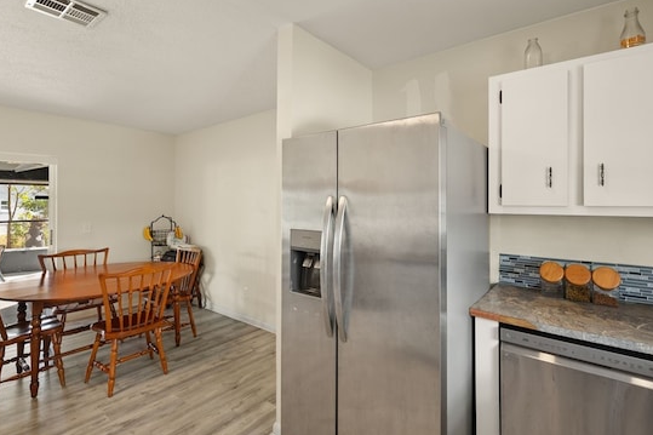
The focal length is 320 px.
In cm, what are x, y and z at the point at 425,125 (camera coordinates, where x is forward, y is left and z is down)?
(132, -42, -39)

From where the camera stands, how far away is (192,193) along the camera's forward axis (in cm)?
505

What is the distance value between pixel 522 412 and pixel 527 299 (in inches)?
21.5

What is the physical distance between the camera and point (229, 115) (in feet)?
13.5

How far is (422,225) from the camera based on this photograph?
135 centimetres

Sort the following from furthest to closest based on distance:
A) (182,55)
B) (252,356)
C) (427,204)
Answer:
(252,356), (182,55), (427,204)

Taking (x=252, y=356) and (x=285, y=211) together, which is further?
(x=252, y=356)

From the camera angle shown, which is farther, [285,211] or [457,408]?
[285,211]

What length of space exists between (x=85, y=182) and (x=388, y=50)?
170 inches

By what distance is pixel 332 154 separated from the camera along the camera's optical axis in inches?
64.8

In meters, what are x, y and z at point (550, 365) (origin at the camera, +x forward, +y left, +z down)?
(1.35, -0.94, 0.62)

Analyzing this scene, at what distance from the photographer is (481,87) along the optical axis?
210cm

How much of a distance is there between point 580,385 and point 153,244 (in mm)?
5280

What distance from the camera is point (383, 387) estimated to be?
59.3 inches

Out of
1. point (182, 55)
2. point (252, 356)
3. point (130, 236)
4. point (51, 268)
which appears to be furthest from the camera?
point (130, 236)

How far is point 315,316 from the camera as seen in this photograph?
1745mm

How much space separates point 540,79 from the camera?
162cm

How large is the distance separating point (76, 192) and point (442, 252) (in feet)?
15.9

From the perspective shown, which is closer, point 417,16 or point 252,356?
point 417,16

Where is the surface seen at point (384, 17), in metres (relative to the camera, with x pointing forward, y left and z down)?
(1.90, -0.36, -1.22)

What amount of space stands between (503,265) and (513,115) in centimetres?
93

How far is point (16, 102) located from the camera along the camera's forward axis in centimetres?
363

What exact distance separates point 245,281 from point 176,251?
132cm
